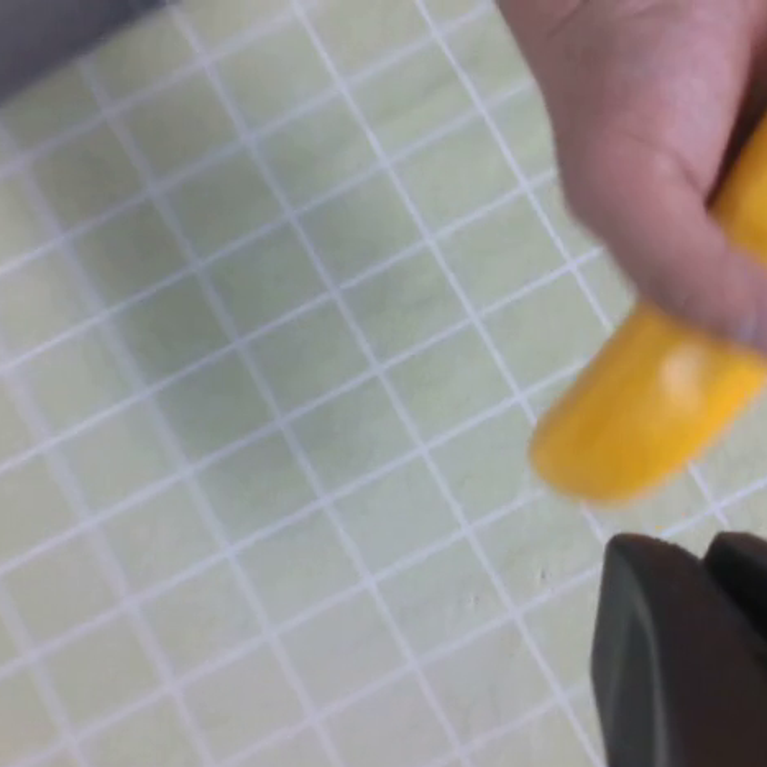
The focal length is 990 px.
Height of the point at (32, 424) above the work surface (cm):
0.0
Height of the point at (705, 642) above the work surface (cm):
34.3
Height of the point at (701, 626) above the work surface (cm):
34.0
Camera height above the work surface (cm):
43.3
